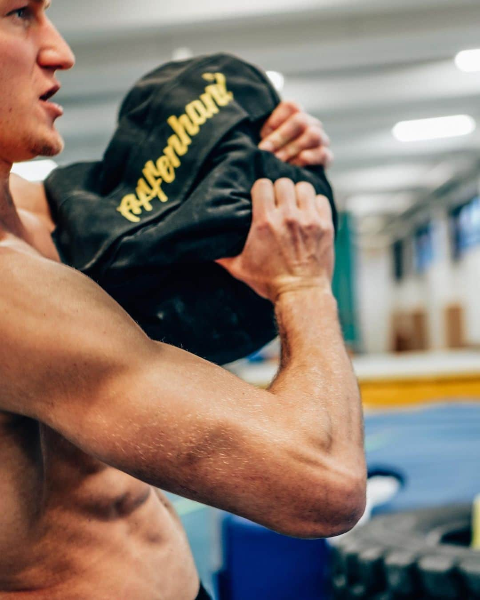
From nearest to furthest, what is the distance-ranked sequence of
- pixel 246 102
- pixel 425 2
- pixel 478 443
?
pixel 246 102 → pixel 478 443 → pixel 425 2

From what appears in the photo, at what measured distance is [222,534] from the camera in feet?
7.43

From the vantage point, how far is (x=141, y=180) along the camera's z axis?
1.14m

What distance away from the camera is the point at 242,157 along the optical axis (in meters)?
1.12

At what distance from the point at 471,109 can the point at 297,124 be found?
7585 mm

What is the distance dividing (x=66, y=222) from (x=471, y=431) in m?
2.84

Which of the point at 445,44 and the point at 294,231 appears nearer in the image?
the point at 294,231

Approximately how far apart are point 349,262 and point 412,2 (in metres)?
7.83

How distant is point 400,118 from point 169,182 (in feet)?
26.1

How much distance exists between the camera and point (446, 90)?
7.11 meters

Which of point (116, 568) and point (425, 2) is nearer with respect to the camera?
point (116, 568)

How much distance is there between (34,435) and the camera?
936mm

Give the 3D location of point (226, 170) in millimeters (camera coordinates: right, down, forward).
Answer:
(-23, -216, 1094)

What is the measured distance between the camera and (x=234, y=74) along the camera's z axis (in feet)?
4.05

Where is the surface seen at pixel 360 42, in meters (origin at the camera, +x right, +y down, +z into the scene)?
(1.05, -2.24, 5.70)

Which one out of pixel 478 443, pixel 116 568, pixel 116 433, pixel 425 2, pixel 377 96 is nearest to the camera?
pixel 116 433

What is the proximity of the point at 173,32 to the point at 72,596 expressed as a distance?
5417mm

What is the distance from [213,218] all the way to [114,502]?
49 centimetres

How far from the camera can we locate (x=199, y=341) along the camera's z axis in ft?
3.76

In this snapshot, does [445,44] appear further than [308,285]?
Yes

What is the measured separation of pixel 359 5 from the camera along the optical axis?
524cm

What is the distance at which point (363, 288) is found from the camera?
58.6 feet

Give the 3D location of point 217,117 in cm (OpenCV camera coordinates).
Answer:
(-4, -32, 115)
